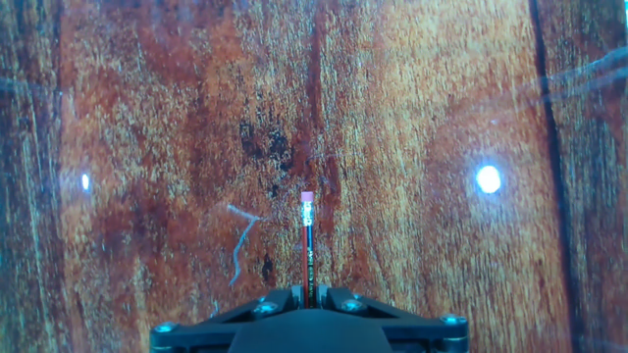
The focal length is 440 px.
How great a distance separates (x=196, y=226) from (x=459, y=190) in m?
0.186

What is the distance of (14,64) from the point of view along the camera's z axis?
1.002ft

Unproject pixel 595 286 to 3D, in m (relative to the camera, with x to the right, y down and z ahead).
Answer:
(0.196, 0.080, 0.313)

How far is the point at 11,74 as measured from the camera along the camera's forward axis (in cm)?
30.6

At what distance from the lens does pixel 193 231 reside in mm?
309

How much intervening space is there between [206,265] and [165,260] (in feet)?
0.095

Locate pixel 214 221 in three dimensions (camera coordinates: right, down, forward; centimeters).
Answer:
(-7.2, 3.4, 30.9)

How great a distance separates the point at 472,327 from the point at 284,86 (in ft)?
0.703

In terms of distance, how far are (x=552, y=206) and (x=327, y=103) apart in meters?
0.174

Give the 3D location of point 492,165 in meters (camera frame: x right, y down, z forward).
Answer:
(0.123, -0.005, 0.311)

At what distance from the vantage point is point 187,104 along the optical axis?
308 mm

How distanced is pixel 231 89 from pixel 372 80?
99 mm

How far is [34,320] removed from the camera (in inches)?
12.17

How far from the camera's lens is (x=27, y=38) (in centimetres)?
30.5

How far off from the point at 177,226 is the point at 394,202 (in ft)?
0.503

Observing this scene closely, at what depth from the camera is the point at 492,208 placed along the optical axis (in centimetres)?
31.2

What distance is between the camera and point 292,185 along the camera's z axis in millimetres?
310

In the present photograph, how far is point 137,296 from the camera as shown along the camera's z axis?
31.0 cm
